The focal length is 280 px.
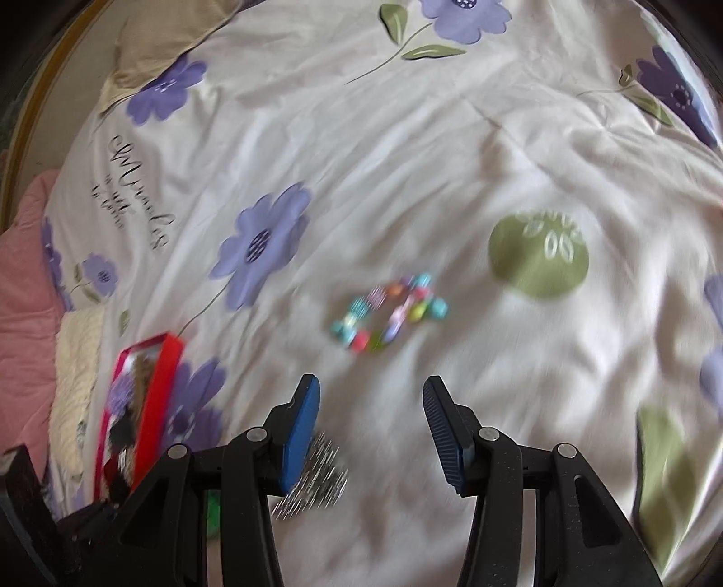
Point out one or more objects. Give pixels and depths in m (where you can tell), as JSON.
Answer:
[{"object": "silver chain", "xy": [315, 477]}, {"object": "bead bracelet", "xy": [390, 311]}, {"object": "red box", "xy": [153, 398], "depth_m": 0.231}, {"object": "cream towel", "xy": [76, 370]}, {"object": "pink pillow", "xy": [26, 271]}]

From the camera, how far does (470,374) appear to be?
0.14 meters

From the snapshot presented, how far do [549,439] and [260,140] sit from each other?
17.81 inches

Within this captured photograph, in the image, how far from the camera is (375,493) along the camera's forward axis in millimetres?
125

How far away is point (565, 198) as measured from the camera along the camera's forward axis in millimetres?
153

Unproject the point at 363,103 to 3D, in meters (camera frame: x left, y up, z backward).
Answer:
(0.005, 0.278, -0.299)

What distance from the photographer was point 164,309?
0.34m

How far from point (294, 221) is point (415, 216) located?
14.2 centimetres

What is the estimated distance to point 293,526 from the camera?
0.410ft

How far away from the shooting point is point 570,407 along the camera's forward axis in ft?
0.33

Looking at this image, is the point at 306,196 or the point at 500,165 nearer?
the point at 500,165

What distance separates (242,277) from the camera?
0.996 feet

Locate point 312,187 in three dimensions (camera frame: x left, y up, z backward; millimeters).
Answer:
(62, 140, -293)

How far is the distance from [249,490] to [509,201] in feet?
0.69

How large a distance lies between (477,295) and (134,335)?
52.3 centimetres

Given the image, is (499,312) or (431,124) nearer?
(499,312)

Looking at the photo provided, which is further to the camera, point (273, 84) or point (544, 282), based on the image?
point (273, 84)

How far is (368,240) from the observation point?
0.23 metres
